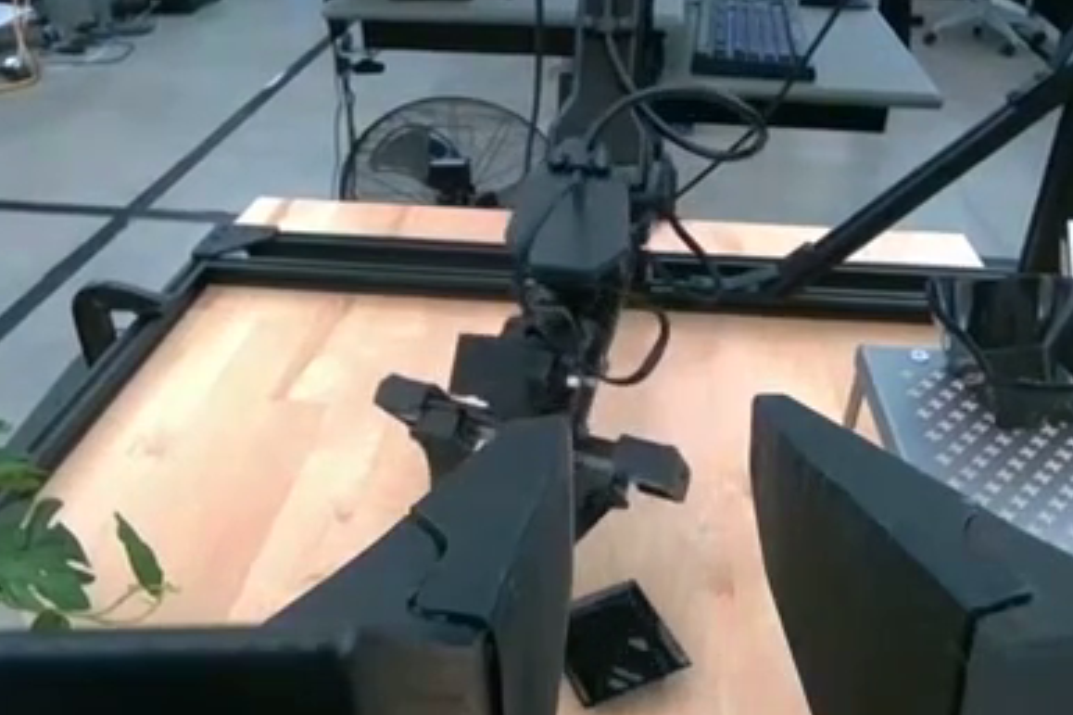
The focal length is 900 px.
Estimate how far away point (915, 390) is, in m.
0.434
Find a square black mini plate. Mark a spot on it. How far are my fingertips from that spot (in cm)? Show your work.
Where the fingertips would meet: pixel (653, 429), depth ≈ 11.0 cm
Square black mini plate: pixel (626, 652), depth ≈ 48.0 cm
Forward = object depth - fingertip depth = 48.0 - 11.0 = 37.0 cm
Right of the fingertips ≈ 2.0 cm
Down from the fingertips ≈ 18.4 cm
Distance = sqrt(forward^2 + right^2 + down^2) = sqrt(37.0^2 + 2.0^2 + 18.4^2) = 41.4 cm
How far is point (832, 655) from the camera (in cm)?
8.1
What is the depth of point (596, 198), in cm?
45.7
